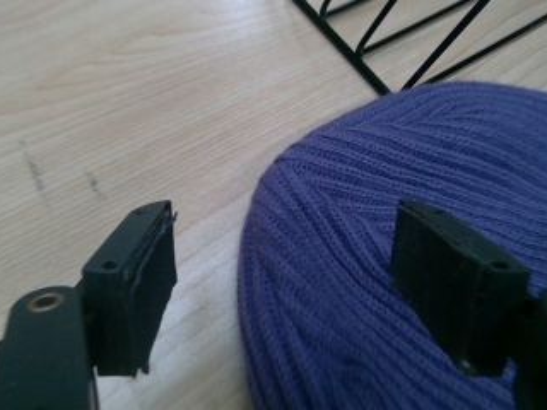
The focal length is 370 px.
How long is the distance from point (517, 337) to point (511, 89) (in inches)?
5.97

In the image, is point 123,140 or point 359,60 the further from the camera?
point 359,60

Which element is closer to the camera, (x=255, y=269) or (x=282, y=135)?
(x=255, y=269)

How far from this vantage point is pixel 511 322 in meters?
0.072

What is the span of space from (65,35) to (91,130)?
2.51 inches

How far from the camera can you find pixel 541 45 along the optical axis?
0.209 meters

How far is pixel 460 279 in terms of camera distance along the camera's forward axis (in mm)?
76

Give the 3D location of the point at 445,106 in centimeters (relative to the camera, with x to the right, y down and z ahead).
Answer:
(7.8, -4.5, 17.4)

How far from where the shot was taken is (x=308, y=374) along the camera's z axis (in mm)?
129

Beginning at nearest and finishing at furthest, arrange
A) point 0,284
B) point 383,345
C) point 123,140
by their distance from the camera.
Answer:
point 383,345
point 0,284
point 123,140

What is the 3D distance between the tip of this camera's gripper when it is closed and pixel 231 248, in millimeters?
45

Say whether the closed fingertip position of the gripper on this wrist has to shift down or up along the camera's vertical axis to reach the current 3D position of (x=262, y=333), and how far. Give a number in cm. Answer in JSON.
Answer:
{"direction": "down", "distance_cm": 4.0}

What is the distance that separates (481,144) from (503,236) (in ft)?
0.132

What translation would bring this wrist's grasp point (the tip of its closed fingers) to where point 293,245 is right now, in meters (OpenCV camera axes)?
(0.007, 0.008, 0.032)

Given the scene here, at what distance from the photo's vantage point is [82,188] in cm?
15.7

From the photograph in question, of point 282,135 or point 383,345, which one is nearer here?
point 383,345

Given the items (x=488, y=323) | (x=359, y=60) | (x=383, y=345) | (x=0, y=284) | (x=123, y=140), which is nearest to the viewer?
(x=488, y=323)

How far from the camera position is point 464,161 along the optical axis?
0.538 ft

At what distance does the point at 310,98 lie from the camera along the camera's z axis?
18.5cm

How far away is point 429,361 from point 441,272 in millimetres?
40

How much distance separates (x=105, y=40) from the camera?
0.188 meters

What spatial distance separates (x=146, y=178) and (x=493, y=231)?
148mm

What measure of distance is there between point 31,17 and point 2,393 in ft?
0.708

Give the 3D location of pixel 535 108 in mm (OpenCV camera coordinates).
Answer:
(119, -44, 177)

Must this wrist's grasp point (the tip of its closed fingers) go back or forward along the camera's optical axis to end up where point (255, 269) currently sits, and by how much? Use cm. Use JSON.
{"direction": "forward", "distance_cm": 3.1}

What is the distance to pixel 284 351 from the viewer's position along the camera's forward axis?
0.132 meters

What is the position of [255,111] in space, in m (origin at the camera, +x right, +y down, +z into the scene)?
(-0.009, -0.045, 0.179)
